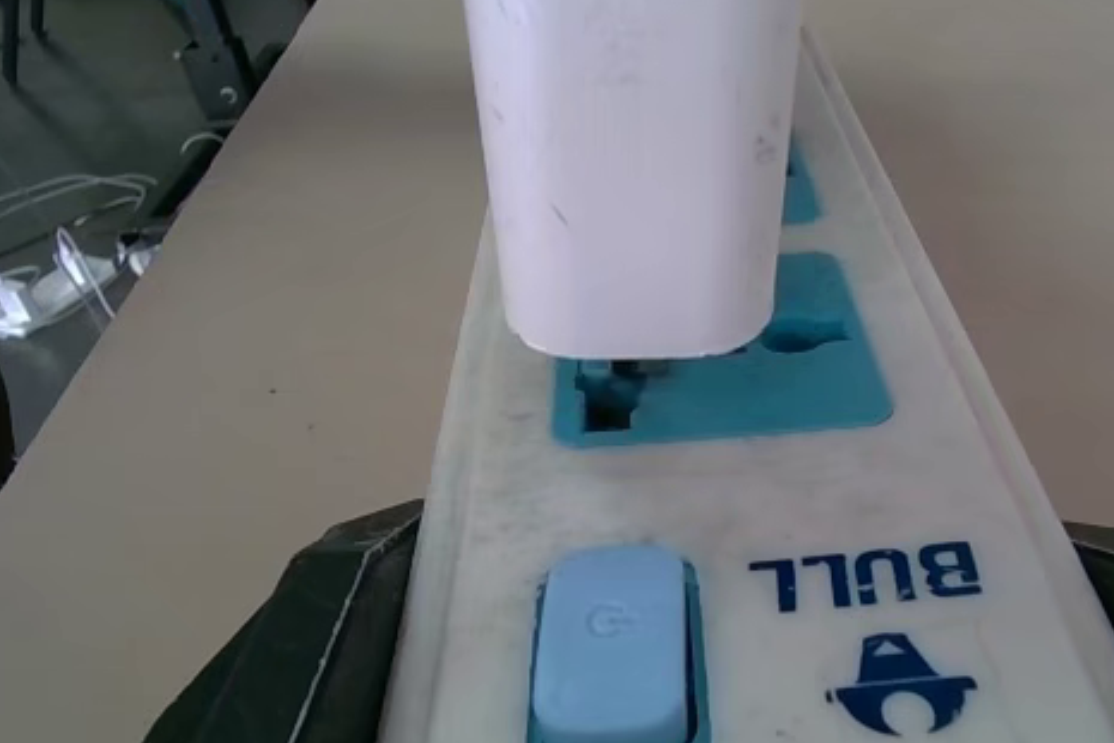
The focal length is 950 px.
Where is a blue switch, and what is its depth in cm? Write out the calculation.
Location: (612, 655)
Edge pixels: (535, 656), (686, 656)
Size in the image = 686 - 535 = 151 px
Real size ≈ 1.1 cm
Distance from the camera = focal length * real size / size in the image = 950 * 1.1 / 151 = 6.9 cm
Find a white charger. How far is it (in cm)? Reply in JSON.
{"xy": [631, 101], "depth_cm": 6.7}
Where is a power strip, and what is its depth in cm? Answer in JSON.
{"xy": [854, 593], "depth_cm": 7.5}
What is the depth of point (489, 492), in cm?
8.6
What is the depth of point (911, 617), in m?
0.072
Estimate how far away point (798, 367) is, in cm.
9.6
